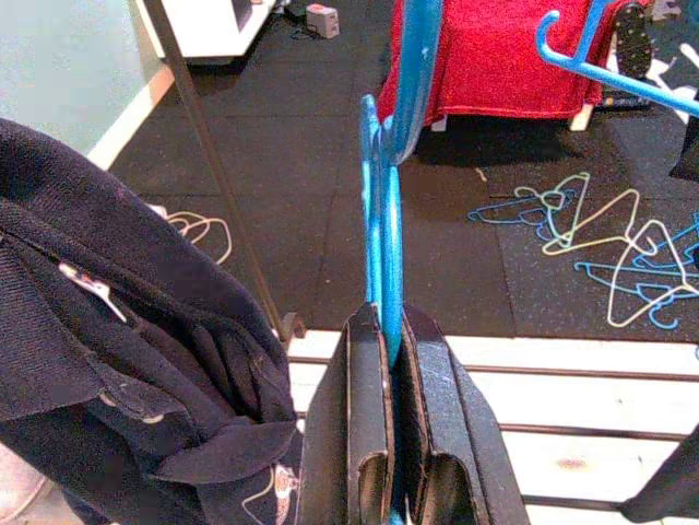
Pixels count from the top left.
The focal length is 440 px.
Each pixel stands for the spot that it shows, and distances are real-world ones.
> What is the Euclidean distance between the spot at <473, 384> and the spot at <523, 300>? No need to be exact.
I'd say 108 centimetres.
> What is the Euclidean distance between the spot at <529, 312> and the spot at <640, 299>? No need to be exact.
I'd say 27 centimetres.
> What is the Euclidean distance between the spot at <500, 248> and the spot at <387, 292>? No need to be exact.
I'd say 117 centimetres.
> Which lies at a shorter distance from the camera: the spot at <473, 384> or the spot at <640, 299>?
The spot at <473, 384> sits closer.
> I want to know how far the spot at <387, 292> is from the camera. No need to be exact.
It's 9 centimetres away.
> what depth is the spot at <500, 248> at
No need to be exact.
Maybe 118 centimetres.
